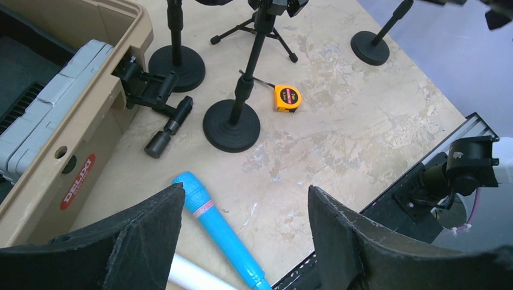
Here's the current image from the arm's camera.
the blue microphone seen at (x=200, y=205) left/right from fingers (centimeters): left 8
